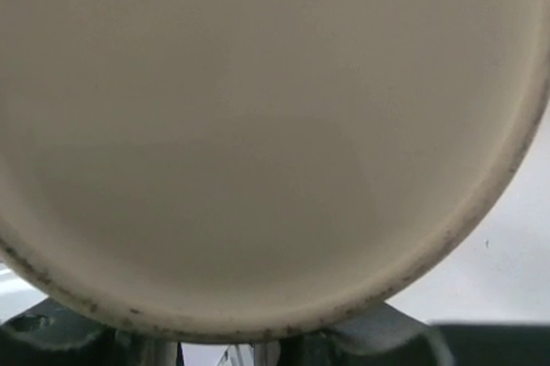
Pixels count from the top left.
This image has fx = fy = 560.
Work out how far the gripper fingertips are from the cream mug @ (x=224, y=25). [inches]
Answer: 3.0 in.
